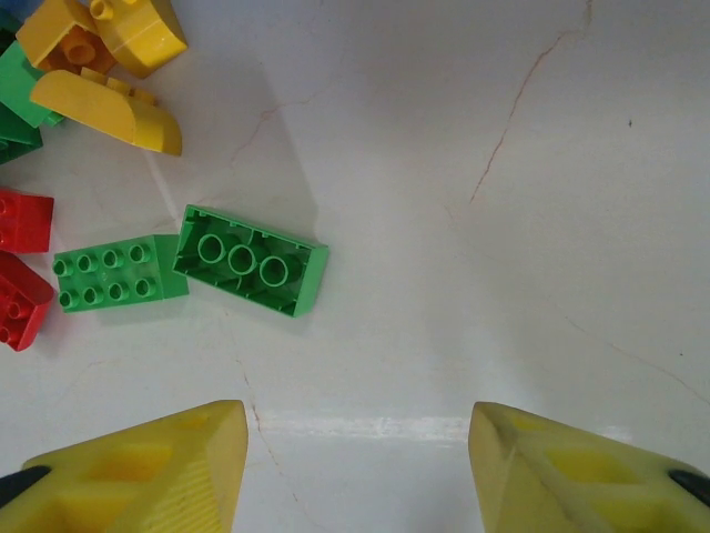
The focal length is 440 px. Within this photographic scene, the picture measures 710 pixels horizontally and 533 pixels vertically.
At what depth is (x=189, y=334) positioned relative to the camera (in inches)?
8.81

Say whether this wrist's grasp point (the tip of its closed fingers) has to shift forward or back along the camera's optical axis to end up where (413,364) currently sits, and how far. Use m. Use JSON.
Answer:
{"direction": "forward", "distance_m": 0.099}

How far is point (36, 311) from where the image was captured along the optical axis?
229 millimetres

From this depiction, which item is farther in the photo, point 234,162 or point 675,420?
point 234,162

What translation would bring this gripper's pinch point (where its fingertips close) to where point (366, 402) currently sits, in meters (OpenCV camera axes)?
(0.005, 0.029, 0.106)

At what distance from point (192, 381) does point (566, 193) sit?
0.197 meters

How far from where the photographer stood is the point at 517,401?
181mm

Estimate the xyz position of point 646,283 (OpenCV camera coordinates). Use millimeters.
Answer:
(112, 7, 165)

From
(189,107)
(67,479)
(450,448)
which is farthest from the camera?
(189,107)

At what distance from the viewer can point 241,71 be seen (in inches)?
8.11

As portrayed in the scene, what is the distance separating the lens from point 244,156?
8.20 inches

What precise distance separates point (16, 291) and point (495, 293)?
0.243m

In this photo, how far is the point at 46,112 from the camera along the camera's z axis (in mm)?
221

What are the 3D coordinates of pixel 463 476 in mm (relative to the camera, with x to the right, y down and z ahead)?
(48, 92, 190)

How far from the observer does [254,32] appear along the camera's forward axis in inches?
7.98

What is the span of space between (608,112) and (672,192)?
38mm

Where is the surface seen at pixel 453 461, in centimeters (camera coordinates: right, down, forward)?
(4.4, 8.5, 19.0)

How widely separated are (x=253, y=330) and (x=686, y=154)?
0.194 m

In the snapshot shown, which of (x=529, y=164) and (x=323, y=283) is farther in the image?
(x=323, y=283)

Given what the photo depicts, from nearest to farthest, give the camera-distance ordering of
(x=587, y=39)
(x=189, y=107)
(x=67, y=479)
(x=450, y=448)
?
(x=67, y=479), (x=587, y=39), (x=450, y=448), (x=189, y=107)

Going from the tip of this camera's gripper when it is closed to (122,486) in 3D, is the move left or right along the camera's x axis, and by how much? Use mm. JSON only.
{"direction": "left", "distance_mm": 33}

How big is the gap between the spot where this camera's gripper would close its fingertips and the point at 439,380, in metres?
0.104

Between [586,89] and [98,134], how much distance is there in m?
0.235

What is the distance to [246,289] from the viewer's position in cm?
19.1

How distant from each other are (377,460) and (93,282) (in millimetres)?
163

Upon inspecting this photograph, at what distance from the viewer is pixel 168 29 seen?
20.1cm

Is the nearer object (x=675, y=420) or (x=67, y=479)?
(x=67, y=479)
